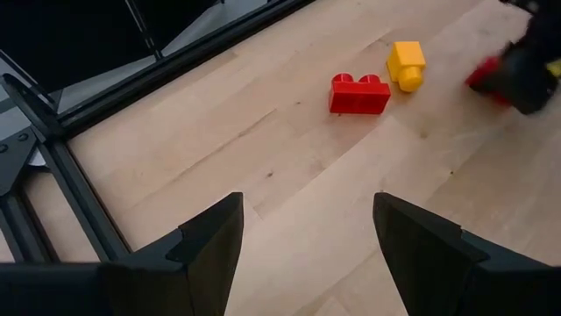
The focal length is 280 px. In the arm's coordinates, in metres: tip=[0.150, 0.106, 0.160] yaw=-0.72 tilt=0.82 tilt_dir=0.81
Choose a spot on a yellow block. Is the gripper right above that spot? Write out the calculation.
Yellow block: at (406, 65)
Where the gripper would land: (285, 265)
Offset right in the picture ≈ 0.142 m
Offset up in the picture ≈ 0.220 m
Picture right, in the arm's axes = (cos(yaw), sin(yaw)) = (cos(-0.72), sin(-0.72)) = (0.752, -0.659)
Picture up, in the arm's axes = (-sin(yaw), cos(yaw)) = (0.659, 0.752)
Move = offset right * picture right + offset up * picture up = 0.142 * (0.752, -0.659) + 0.220 * (0.659, 0.752) = (0.252, 0.072) m
Target = tip + move = (0.150, 0.106) + (0.252, 0.072) = (0.402, 0.178) m
Distance to move = sqrt(0.252^2 + 0.072^2) = 0.262 m
Lined up (within 0.02 m)? 0.262 >= 0.02, so no
